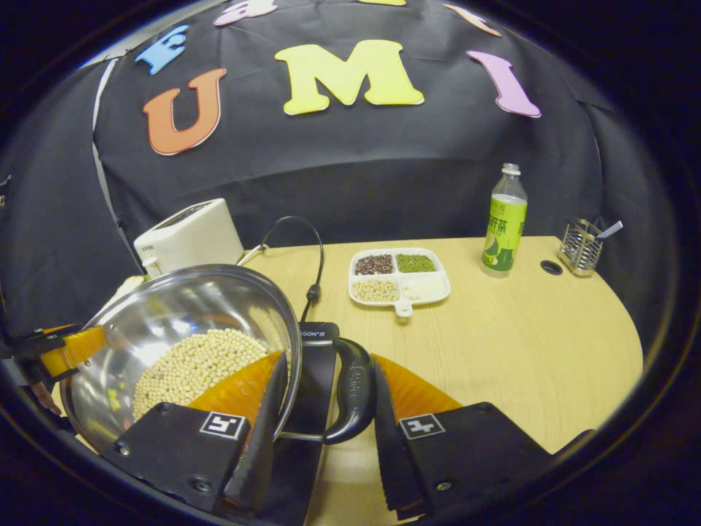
Let me know the depth of the spot at pixel (377, 216). In inches, please.
23.7 inches
So how far is the spot at pixel (345, 196) from the spot at pixel (436, 325), in inches?
16.7 inches
Work out how far the spot at pixel (312, 256) is from the camera's viewpoint. In inches, please.
19.0 inches
30 inches: is the spot at pixel (436, 325) farther than that from the camera? Answer yes or no.
no
